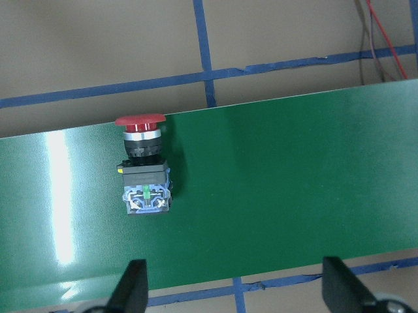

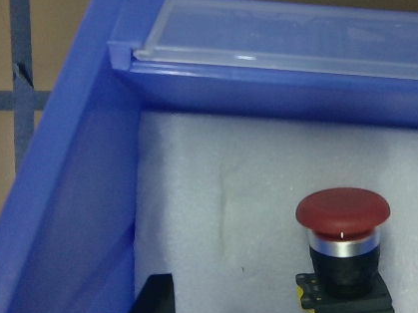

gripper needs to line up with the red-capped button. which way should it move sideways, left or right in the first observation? left
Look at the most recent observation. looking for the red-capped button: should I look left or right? right
